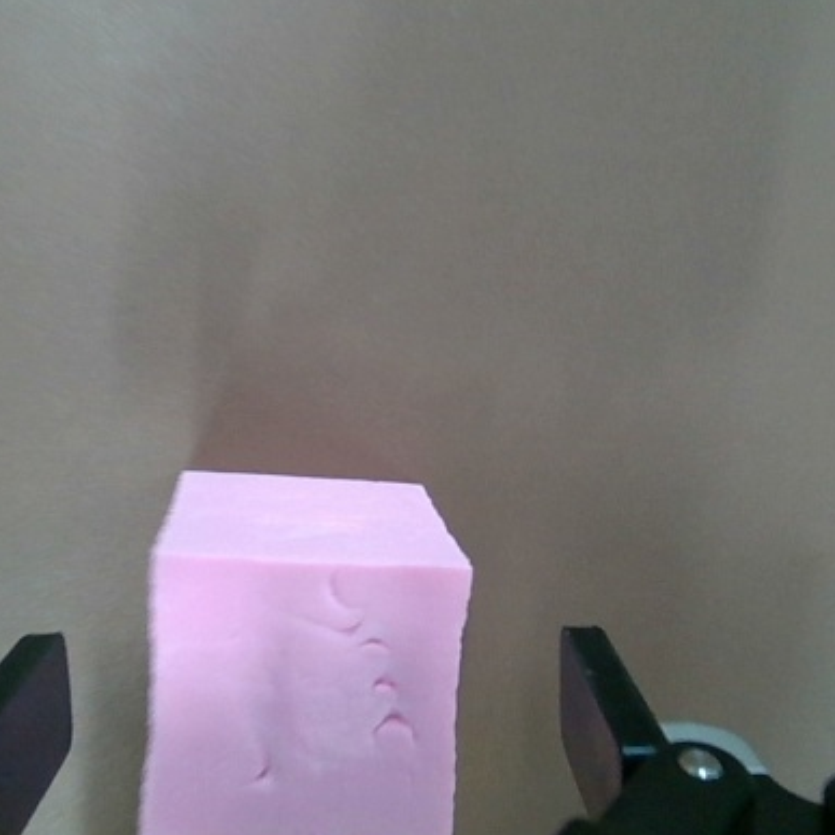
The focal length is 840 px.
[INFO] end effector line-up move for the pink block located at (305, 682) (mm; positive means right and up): (-1, +0)
